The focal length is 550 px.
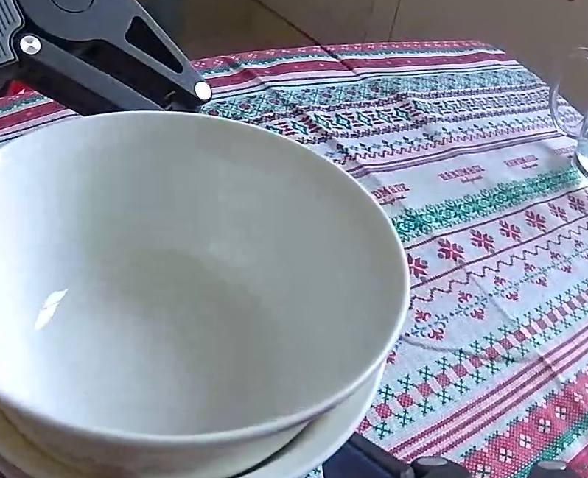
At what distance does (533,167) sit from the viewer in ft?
1.203

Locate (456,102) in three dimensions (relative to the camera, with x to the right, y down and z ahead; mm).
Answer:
(131, -108, 411)

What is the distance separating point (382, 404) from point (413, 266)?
3.25 inches

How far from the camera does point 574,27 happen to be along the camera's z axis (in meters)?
0.865

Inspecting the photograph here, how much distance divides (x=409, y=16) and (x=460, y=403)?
3.830 ft

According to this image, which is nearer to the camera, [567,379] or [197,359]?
[197,359]

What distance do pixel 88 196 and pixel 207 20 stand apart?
1646 mm

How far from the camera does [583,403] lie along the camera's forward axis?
223 mm

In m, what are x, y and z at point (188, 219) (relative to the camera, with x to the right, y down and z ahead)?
(-0.029, -0.006, 0.148)

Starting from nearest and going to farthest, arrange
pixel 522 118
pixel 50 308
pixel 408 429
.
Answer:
1. pixel 50 308
2. pixel 408 429
3. pixel 522 118

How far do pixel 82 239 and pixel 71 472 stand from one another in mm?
68

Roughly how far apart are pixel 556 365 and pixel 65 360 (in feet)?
0.715

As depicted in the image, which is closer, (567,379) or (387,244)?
(387,244)

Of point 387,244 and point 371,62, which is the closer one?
point 387,244

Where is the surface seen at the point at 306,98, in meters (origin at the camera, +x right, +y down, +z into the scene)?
(0.011, -0.094, 0.362)

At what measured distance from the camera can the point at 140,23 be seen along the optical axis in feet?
0.613

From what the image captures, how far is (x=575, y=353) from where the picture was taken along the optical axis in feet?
0.809

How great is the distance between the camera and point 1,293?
11.5cm

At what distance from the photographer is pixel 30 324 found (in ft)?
0.401

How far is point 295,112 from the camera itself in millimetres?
344

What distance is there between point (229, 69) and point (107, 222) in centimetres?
26.2

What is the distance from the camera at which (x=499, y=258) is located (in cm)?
28.6

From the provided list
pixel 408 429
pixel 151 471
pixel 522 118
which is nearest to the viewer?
pixel 151 471
